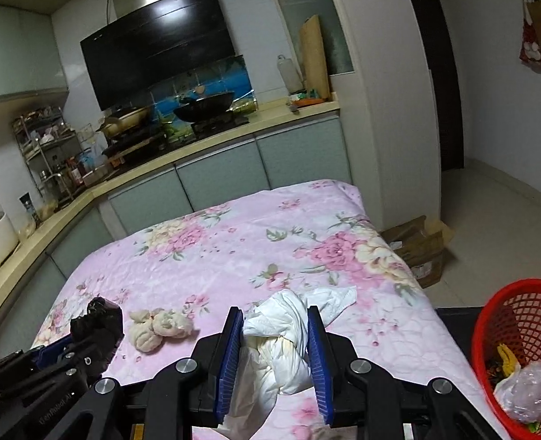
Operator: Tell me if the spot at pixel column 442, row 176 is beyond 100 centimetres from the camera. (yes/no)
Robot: yes
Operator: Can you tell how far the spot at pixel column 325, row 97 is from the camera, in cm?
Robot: 111.3 centimetres
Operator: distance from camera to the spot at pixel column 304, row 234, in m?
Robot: 0.410 metres
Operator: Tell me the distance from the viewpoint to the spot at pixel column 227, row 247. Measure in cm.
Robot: 43.5 centimetres
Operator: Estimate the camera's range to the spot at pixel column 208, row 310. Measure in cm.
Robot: 31.9 centimetres
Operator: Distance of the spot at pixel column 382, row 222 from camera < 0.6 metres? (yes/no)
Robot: no
